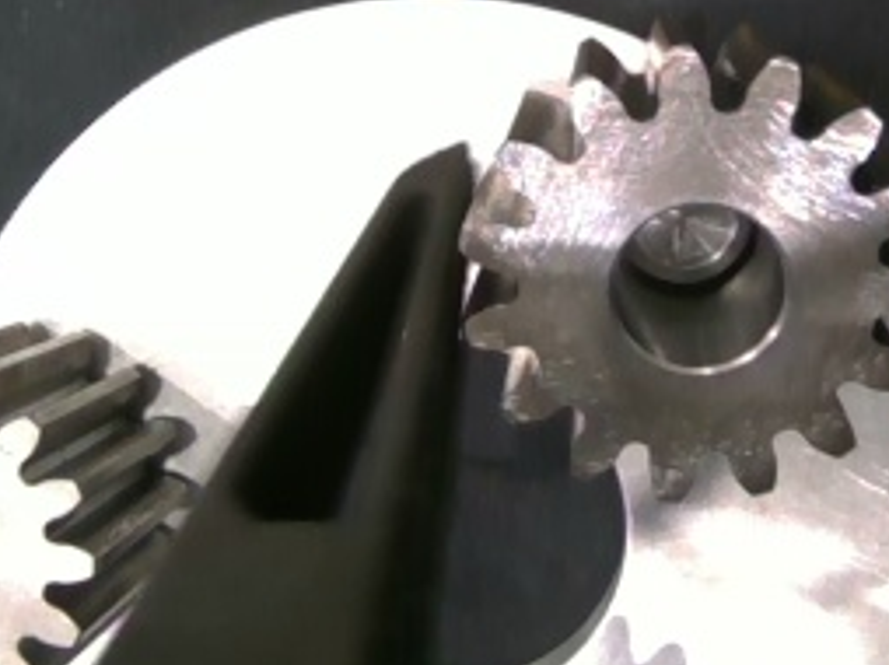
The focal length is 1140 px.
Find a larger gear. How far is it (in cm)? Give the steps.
Location: (733, 309)
Edge pixels: (482, 191), (880, 336)
Apparent span = √((880 - 482)² + (336 - 191)²) = 424 px
True span ≈ 3.8 cm
Distance = focal length × true span / apparent span = 1140 × 3.8 / 424 = 10.2 cm
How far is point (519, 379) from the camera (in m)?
0.11
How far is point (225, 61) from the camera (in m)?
0.14
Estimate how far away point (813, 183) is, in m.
0.10
